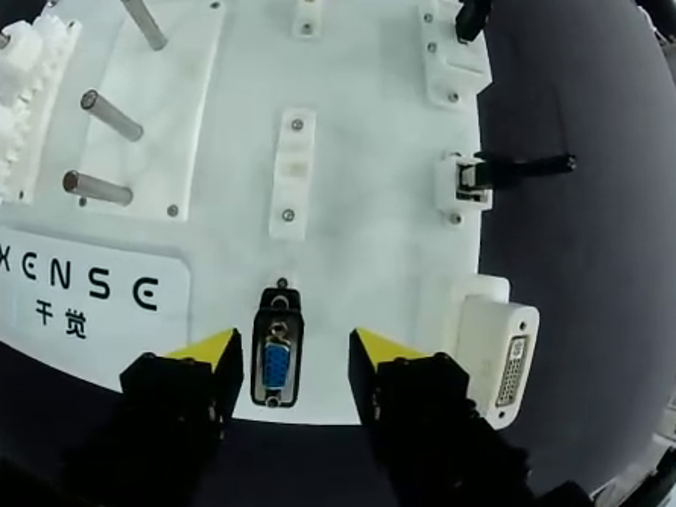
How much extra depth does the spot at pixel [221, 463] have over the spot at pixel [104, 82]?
Around 1.1 in deeper.
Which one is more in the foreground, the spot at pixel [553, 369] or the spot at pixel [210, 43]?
Pretty sure it's the spot at pixel [210, 43].
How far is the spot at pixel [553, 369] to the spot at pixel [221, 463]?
8.5 in or so.
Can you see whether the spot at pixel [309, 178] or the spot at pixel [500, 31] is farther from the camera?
The spot at pixel [500, 31], it's more distant.
